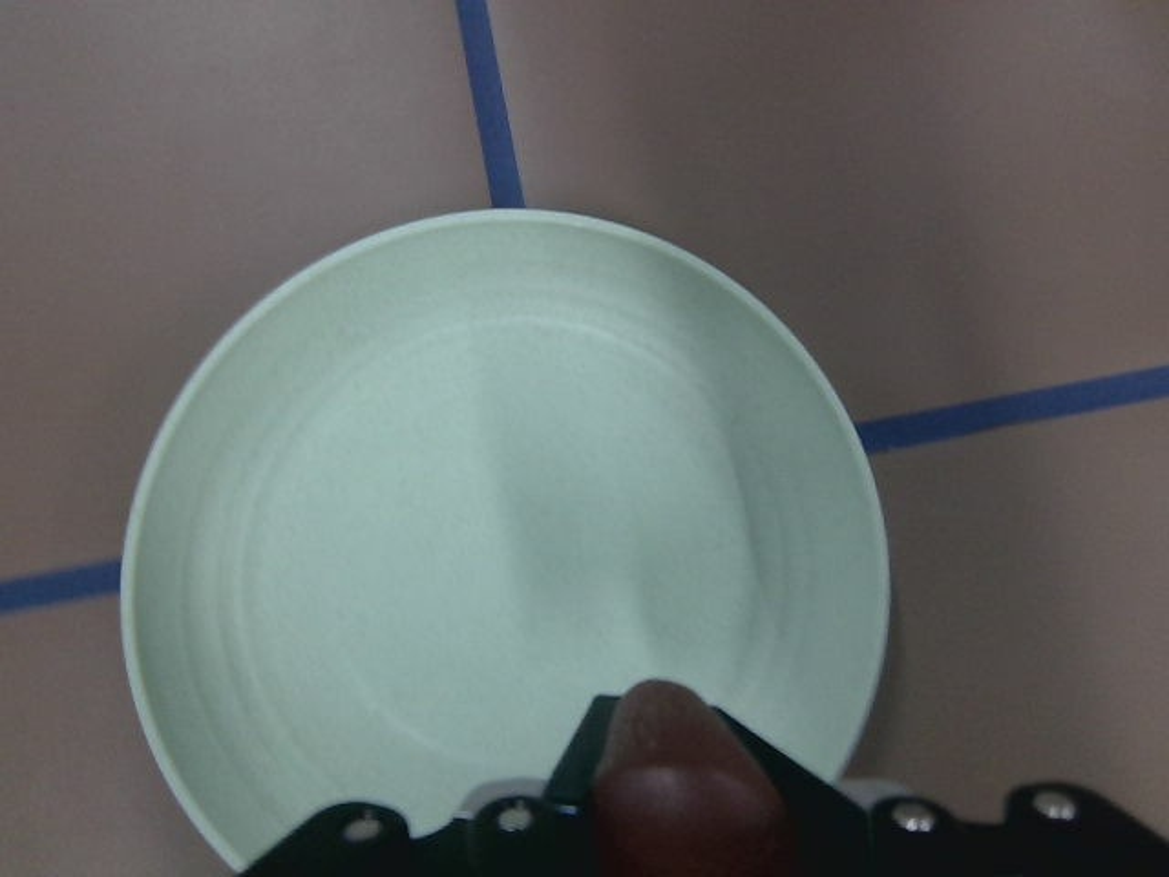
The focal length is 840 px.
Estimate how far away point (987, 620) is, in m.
0.246
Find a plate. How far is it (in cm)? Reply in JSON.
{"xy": [508, 466], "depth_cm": 24.5}
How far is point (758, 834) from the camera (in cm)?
11.4
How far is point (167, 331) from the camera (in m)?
0.251
